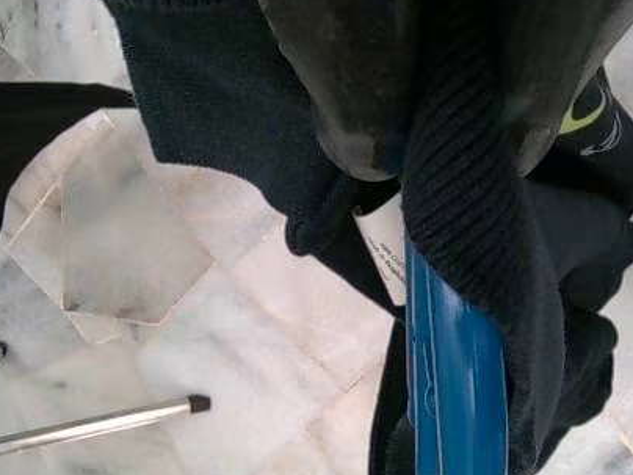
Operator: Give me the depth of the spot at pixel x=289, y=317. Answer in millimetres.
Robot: 948
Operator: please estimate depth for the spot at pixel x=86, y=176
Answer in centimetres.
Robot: 107.1
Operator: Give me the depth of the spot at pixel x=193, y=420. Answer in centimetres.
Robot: 105.1
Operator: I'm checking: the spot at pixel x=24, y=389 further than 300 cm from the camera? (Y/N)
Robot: N
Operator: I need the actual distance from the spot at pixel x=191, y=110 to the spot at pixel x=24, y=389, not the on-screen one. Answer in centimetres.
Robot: 122.9
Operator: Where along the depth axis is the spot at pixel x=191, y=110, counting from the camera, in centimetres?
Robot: 12.6
